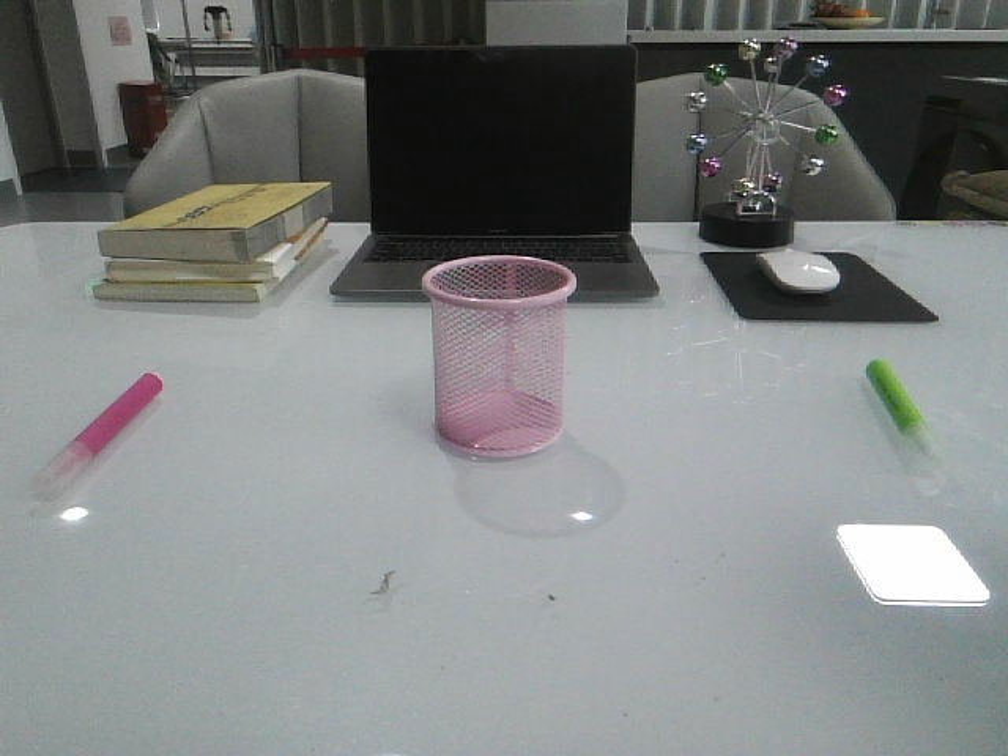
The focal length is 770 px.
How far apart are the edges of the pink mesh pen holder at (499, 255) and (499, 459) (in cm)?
13.0
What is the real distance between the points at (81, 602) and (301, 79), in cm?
110.9
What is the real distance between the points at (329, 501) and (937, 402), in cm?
40.4
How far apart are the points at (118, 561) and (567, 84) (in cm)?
68.4
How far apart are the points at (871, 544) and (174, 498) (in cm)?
36.5
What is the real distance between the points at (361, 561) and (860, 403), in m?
0.350
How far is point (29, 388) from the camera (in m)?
0.552
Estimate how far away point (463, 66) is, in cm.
85.9
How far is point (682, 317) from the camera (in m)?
0.679
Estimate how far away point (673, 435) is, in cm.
48.3
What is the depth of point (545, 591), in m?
0.355
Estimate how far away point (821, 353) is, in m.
0.605
